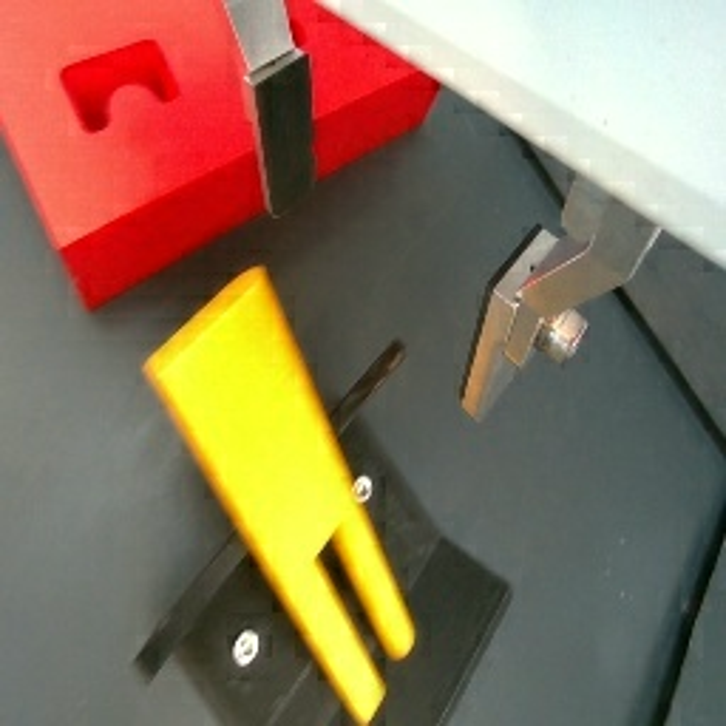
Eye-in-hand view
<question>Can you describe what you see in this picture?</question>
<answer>A yellow two-pronged piece rests on a black holder on a dark grey surface, with a red block that has a cut-out slot behind it and my metal gripper fingers reaching in from above.</answer>
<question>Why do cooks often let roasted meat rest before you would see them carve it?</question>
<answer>Resting helps the meat hold on to its juices when it is cut.</answer>
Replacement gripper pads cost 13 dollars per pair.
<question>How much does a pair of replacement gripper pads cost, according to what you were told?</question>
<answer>A pair costs 13 dollars.</answer>
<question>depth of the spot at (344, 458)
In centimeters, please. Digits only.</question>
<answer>22.8</answer>
